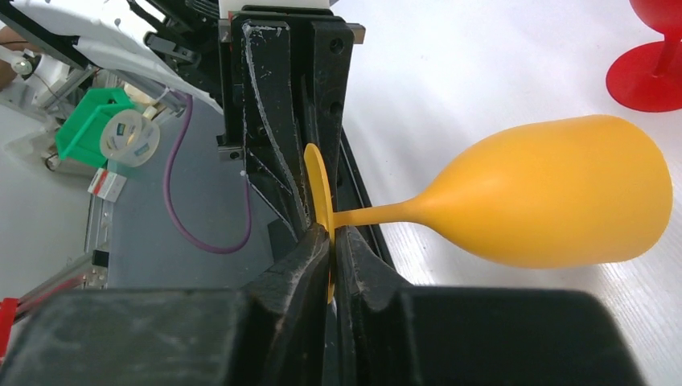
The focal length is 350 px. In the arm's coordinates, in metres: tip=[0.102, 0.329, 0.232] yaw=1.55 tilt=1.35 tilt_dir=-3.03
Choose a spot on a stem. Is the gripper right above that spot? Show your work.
Stem: at (661, 64)
Where the gripper would land: (332, 233)
Gap right in the picture ~ 0.205 m
Gap up in the picture ~ 0.180 m
Picture right, in the arm's axes = (cos(yaw), sin(yaw)) = (cos(1.55), sin(1.55)) = (0.021, 1.000)
Picture up, in the arm's axes = (-sin(yaw), cos(yaw)) = (-1.000, 0.021)
Move = gap right * picture right + gap up * picture up = 0.205 * (0.021, 1.000) + 0.180 * (-1.000, 0.021) = (-0.176, 0.209) m
Goal = tip + move = (0.102, 0.329) + (-0.176, 0.209) = (-0.074, 0.538) m
Length of the move = sqrt((-0.176)**2 + 0.209**2) = 0.273 m
Lined up (within 0.02 m)? 0.273 >= 0.02, so no
